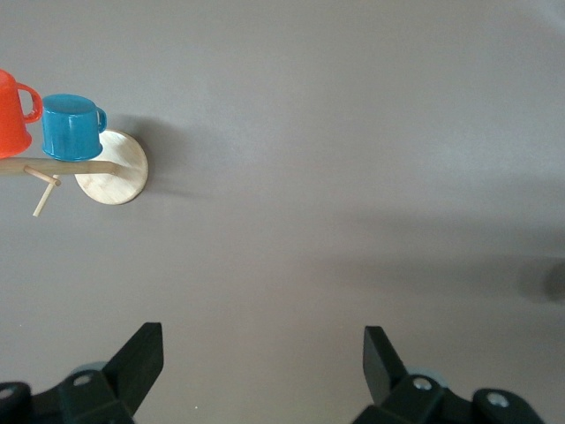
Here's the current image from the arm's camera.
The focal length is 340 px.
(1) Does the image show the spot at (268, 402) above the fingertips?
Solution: No.
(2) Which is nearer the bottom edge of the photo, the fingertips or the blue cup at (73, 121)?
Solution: The fingertips are nearer the bottom of the photo than the blue cup at (73, 121).
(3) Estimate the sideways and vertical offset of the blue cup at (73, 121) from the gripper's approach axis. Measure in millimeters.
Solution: It's 268 mm to the left and 161 mm up in the gripper's frame.
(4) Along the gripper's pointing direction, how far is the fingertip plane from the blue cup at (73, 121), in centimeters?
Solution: Approx. 29.7 cm.
